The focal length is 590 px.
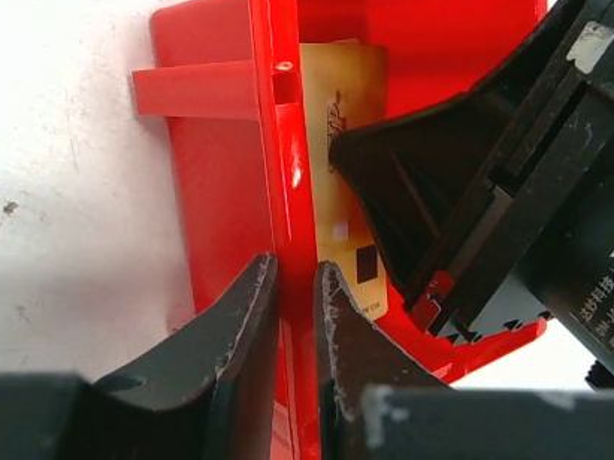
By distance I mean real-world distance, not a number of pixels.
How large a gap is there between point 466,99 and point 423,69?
0.07 meters

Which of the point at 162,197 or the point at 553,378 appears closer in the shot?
the point at 162,197

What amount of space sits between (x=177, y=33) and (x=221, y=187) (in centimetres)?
4.9

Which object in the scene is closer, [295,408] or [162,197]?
[295,408]

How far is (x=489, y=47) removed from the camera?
21.1 cm

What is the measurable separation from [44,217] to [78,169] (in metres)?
0.02

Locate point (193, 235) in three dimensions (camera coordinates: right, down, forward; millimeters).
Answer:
(-39, 2, 202)

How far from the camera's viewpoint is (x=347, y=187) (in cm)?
23.3

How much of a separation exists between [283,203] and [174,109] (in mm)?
58

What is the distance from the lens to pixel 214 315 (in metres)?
0.10

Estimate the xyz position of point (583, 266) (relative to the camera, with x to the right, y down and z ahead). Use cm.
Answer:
(6.5, 0.9, 13.7)

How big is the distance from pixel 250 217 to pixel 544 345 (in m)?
0.30

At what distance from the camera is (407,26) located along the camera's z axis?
222 mm

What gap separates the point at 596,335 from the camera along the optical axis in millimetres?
138

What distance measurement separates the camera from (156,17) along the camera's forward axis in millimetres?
184

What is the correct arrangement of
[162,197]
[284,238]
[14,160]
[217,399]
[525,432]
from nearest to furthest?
[525,432] < [217,399] < [284,238] < [14,160] < [162,197]

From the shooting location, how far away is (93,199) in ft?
0.62

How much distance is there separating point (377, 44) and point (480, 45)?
0.137ft

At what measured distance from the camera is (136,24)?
0.19m

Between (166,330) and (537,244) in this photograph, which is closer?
(537,244)

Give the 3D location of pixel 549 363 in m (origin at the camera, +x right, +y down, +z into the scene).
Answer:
(0.165, 0.091, 0.400)

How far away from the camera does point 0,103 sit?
16.6 centimetres

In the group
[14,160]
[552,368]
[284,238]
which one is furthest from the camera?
[552,368]
